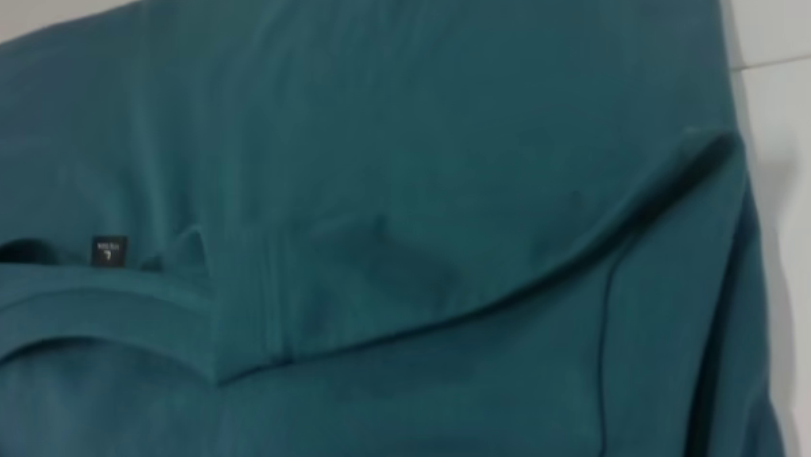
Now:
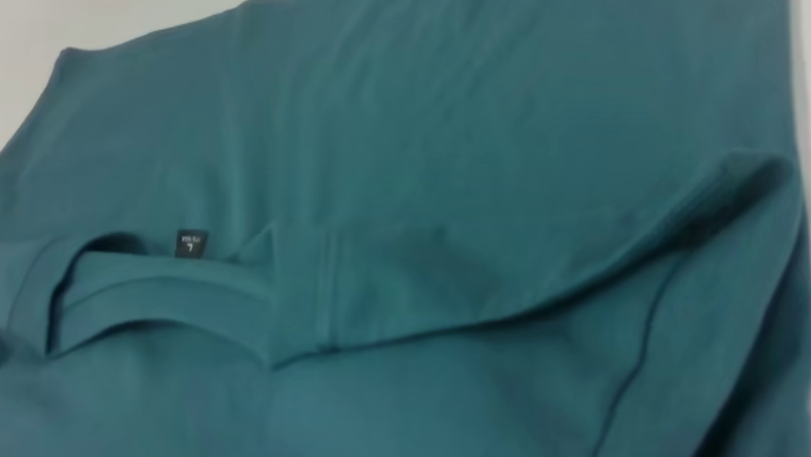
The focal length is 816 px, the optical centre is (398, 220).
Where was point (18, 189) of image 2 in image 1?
out of view
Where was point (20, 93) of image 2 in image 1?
out of view
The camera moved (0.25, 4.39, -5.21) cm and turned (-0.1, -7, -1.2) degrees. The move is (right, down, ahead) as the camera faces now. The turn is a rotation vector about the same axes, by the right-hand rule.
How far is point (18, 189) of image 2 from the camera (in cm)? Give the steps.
In image 1: out of view, so can't triangulate
Depth: about 55.2 cm
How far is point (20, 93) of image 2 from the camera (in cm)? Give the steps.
In image 1: out of view, so can't triangulate
Depth: about 68.3 cm
